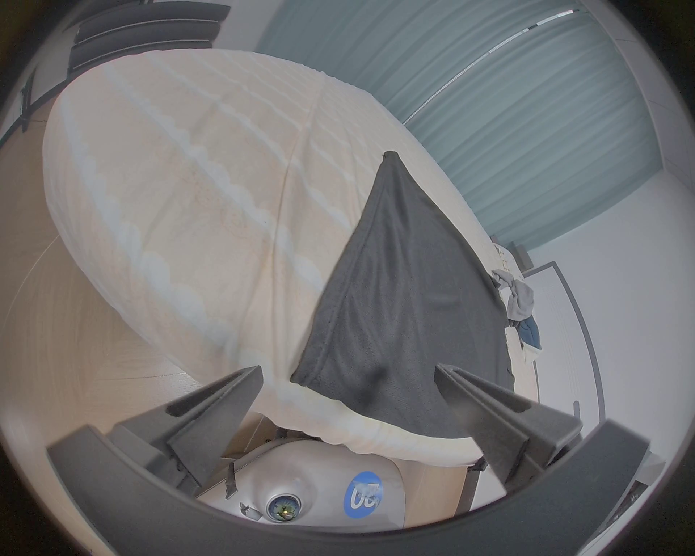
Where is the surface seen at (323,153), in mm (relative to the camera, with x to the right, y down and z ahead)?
(-28, -156, 209)

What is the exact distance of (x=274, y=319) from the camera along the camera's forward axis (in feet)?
0.35

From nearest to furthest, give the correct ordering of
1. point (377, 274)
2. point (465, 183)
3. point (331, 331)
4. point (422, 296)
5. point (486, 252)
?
point (331, 331) < point (377, 274) < point (422, 296) < point (486, 252) < point (465, 183)

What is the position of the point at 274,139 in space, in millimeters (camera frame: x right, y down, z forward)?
(-76, -146, 163)

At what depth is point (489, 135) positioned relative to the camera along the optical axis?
975mm

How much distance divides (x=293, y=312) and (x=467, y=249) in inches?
17.75

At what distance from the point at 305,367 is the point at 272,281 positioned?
0.185 ft

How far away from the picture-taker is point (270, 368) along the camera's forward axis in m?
0.10

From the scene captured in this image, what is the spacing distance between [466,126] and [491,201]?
0.67 m

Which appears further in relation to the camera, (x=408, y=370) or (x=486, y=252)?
(x=486, y=252)

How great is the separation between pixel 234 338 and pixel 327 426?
0.09 metres

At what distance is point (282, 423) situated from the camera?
10.9 cm

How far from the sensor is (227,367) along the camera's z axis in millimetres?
88

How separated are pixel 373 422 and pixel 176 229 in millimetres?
188

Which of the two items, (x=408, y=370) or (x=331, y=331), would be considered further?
(x=408, y=370)

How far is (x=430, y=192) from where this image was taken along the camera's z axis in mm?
456

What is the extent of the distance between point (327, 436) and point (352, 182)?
0.26 meters

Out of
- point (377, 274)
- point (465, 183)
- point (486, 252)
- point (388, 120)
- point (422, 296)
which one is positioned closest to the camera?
point (377, 274)

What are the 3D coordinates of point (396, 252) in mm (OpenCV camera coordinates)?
(55, -27, 202)

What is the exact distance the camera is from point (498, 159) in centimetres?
106.5

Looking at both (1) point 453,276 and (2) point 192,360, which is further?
(1) point 453,276

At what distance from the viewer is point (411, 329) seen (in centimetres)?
16.8

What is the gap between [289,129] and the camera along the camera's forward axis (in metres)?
0.19
